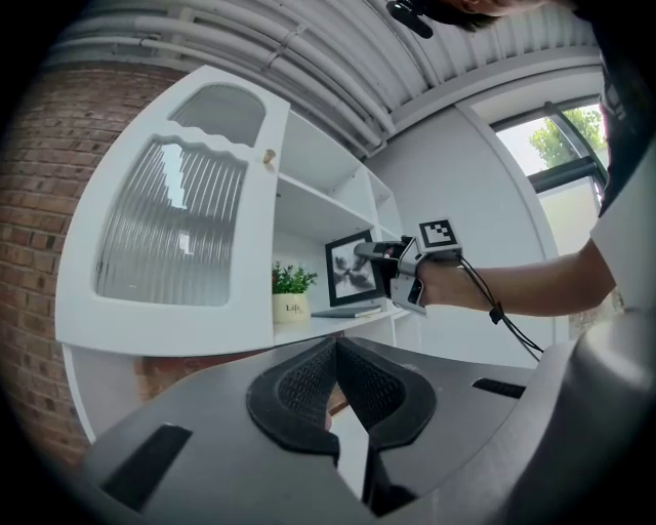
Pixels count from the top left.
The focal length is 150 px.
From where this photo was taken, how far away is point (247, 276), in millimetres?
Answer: 200 mm.
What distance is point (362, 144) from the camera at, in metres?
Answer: 1.120 m.
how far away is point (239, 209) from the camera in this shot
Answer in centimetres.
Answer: 20.9 cm.
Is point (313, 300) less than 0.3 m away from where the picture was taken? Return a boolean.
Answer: False
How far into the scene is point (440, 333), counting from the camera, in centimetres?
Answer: 77.8 cm.
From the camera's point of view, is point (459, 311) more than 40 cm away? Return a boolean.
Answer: True
